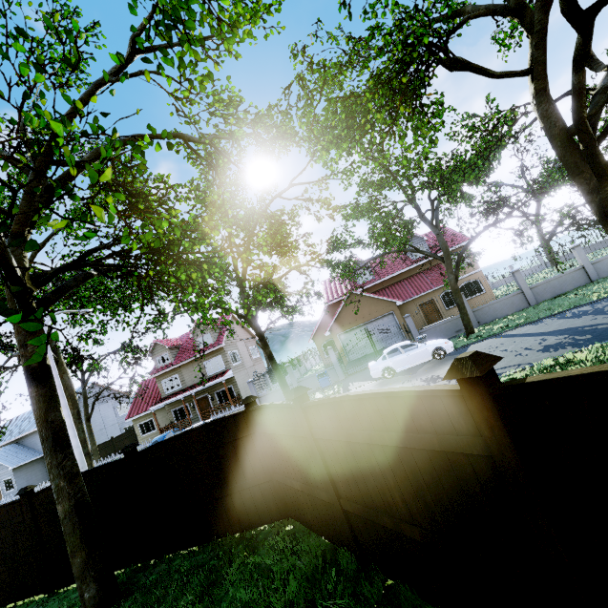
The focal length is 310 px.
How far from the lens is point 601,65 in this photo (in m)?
4.27

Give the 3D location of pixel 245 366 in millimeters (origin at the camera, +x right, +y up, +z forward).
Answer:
(-6038, -6426, 31657)

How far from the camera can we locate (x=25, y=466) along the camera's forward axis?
32948mm

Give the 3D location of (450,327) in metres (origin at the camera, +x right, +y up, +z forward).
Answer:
(9.92, -1.61, 20.63)

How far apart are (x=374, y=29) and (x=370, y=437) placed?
7.89 m

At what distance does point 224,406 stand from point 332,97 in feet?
81.8

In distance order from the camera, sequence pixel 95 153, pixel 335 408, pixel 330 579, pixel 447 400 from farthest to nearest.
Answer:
pixel 95 153 → pixel 330 579 → pixel 335 408 → pixel 447 400

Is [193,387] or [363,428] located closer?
[363,428]

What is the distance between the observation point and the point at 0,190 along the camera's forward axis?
396 centimetres

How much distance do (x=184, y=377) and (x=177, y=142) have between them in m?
22.6

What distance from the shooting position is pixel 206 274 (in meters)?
7.29

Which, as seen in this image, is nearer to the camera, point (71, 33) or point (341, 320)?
point (71, 33)

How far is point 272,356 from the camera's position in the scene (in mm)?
20159

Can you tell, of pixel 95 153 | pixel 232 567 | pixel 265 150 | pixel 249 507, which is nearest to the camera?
pixel 232 567

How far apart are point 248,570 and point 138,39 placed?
804 cm

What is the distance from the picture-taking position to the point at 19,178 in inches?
438

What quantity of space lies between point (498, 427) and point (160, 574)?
7673 millimetres

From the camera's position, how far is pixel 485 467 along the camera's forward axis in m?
2.36

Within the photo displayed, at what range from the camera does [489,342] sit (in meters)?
15.1

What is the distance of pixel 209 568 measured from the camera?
554cm

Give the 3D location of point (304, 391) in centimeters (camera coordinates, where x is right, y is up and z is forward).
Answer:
(0, -131, 455)

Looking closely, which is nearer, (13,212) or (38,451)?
(13,212)

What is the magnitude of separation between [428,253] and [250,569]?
18.5 meters
